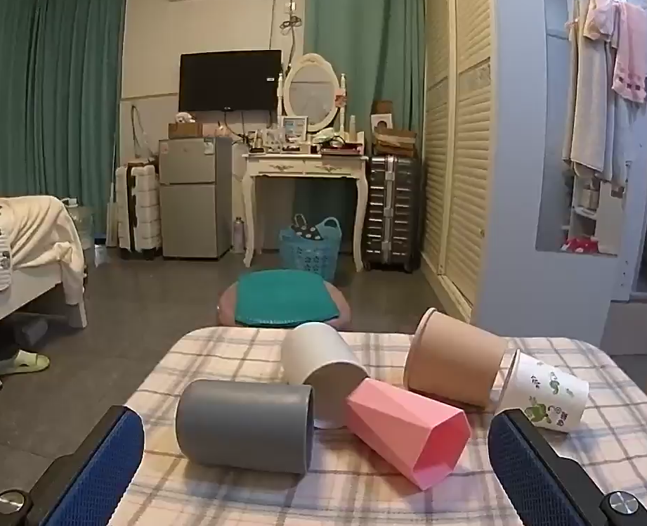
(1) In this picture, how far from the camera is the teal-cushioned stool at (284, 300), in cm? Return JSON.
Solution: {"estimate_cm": 83.3}
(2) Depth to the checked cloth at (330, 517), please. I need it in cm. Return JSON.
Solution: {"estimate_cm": 27.3}
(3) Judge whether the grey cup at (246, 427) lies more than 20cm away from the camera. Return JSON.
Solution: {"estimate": true}
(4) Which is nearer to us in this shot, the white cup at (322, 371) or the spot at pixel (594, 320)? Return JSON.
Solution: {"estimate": "white cup at (322, 371)"}
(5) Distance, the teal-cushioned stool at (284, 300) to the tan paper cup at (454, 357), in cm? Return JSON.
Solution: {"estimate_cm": 48.0}
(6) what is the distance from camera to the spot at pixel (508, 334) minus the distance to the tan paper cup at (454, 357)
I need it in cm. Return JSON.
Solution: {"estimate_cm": 117.8}
